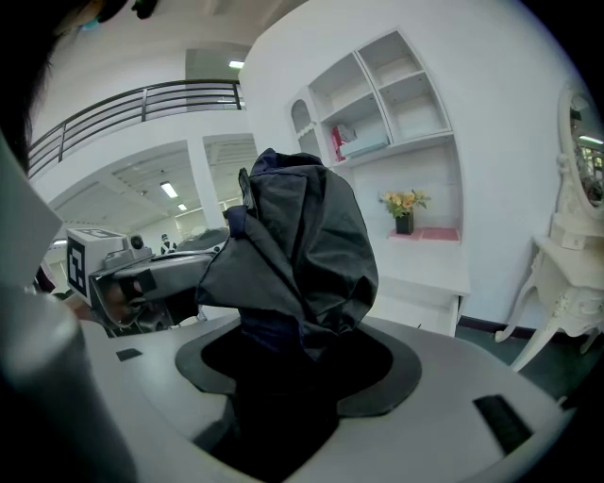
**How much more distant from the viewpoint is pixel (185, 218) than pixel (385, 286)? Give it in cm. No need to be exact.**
Around 377 centimeters deeper.

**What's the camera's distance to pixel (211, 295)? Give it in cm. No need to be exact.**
Roughly 7 centimeters.

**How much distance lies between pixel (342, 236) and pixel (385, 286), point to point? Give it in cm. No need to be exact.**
Approximately 56 centimeters.

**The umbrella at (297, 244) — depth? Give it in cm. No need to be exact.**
It's 8 centimeters away.

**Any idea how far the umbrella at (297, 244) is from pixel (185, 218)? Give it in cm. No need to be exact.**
Around 596 centimeters, point to point.

